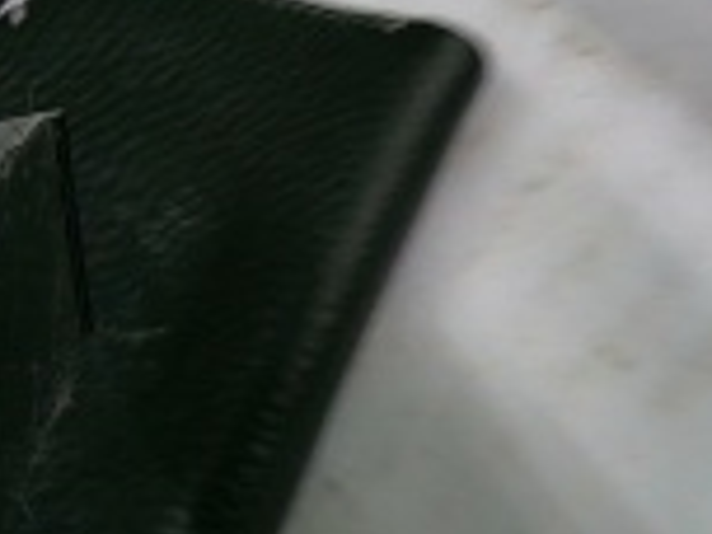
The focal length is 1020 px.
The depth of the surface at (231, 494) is 125 millimeters.
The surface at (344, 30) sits 141 millimeters from the camera.
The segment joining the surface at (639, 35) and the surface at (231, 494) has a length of 87 millimeters.
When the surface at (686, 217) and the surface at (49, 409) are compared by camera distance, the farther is the surface at (686, 217).
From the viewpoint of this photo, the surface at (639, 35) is 148 millimeters away.
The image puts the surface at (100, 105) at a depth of 145 millimeters.
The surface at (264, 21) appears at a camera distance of 144 millimeters.
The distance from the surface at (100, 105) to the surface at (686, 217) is 84 millimeters.
